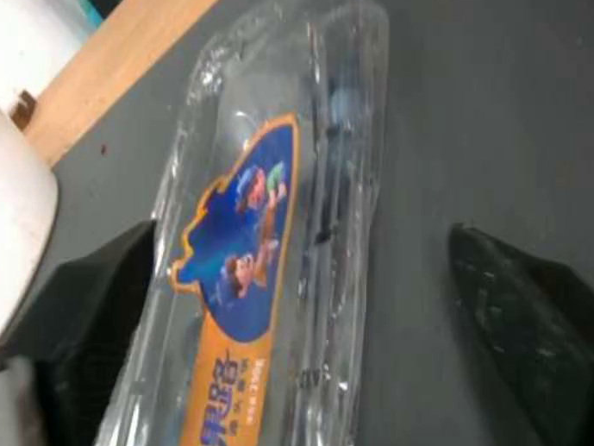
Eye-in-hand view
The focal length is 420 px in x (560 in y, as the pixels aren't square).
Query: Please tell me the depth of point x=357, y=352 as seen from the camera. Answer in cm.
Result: 14.5 cm.
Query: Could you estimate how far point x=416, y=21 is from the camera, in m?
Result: 0.201 m.
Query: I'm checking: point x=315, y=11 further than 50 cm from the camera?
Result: No.
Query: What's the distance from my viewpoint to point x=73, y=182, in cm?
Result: 36.1 cm.
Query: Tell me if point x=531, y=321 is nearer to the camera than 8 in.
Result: Yes.
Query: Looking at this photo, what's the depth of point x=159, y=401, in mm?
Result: 185 mm.
